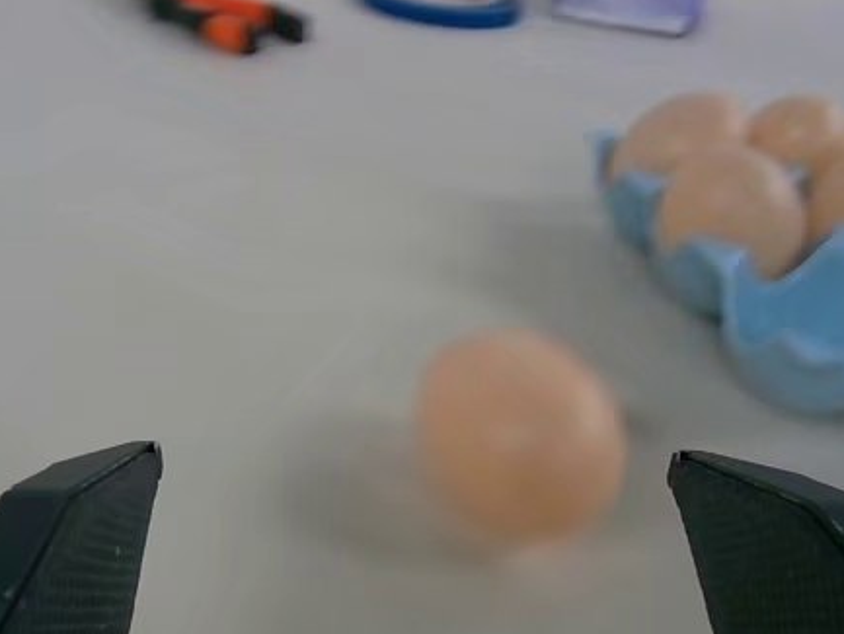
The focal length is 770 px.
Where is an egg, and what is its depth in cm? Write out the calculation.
Position in the image: (729, 196)
Edge pixels: (667, 187), (804, 224)
Size in pixels = sqrt((804 - 667)**2 + (224 - 187)**2) = 142 px
True size ~ 3.9 cm
Distance = focal length * true size / size in pixels = 770 * 3.9 / 142 = 21.1 cm
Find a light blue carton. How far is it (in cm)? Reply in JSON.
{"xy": [829, 338], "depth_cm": 20.2}
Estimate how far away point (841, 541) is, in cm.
6.9
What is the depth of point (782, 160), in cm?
23.4
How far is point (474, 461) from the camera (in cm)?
14.4
